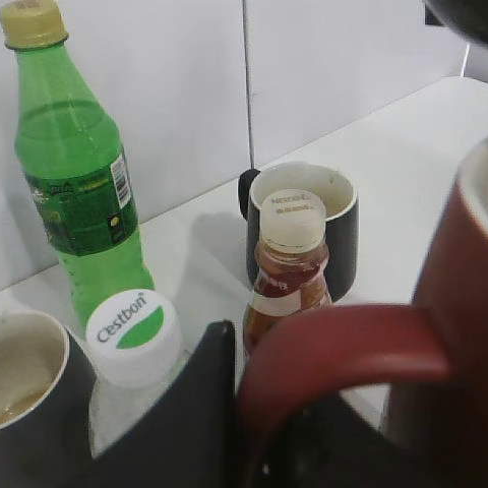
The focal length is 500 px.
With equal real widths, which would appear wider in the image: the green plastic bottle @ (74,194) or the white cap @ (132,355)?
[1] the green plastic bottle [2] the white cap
[2]
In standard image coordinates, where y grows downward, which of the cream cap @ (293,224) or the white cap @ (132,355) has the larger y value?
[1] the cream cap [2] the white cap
[2]
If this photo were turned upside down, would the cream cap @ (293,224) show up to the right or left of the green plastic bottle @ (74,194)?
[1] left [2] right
[1]
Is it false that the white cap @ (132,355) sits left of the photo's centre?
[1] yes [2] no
[2]
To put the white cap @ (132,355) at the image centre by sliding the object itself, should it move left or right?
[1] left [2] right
[2]
